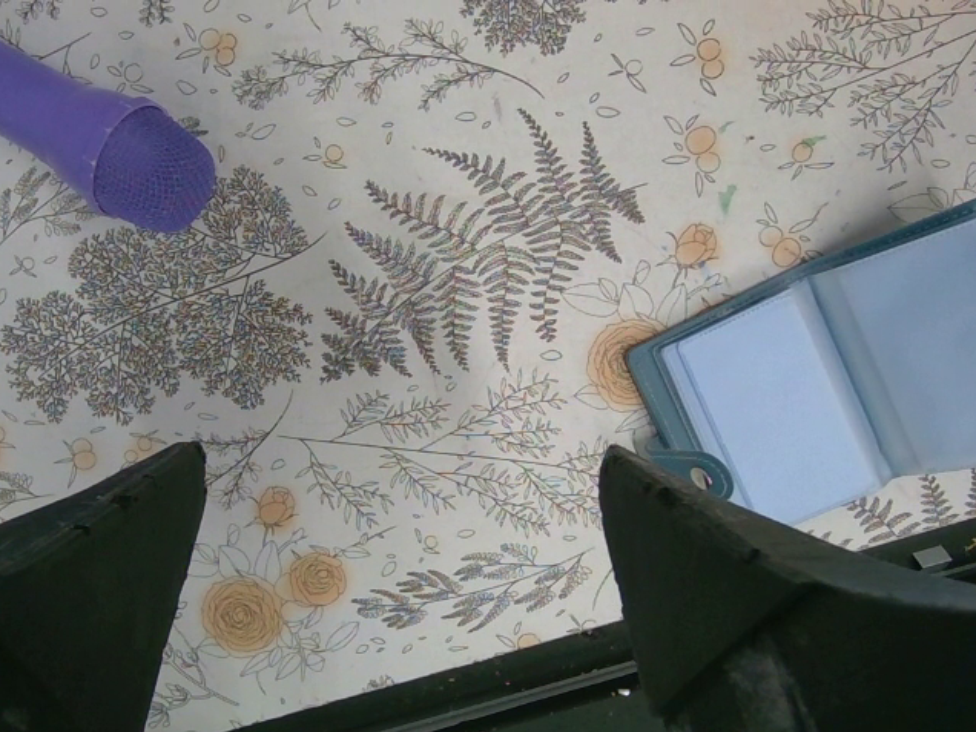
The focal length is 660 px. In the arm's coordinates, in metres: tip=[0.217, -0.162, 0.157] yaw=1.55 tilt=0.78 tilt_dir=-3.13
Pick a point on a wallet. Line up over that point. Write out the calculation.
Wallet: pixel (861, 375)
Spot straight below the gripper: (412, 386)
Error right in the image: about 0.188 m
Error up in the image: about 0.008 m
Image right, in the arm's axes = (cos(yaw), sin(yaw)) = (cos(1.55), sin(1.55)) = (0.021, 1.000)
Image up, in the arm's axes = (-sin(yaw), cos(yaw)) = (-1.000, 0.021)
Move = error right * image right + error up * image up = 0.188 * (0.021, 1.000) + 0.008 * (-1.000, 0.021) = (-0.004, 0.188) m
New position = tip + move = (0.217, -0.162) + (-0.004, 0.188) = (0.213, 0.026) m
Distance to move = sqrt((-0.004)^2 + 0.188^2) = 0.188 m
Lined up before the move (within 0.02 m)? 0.188 >= 0.02, so no
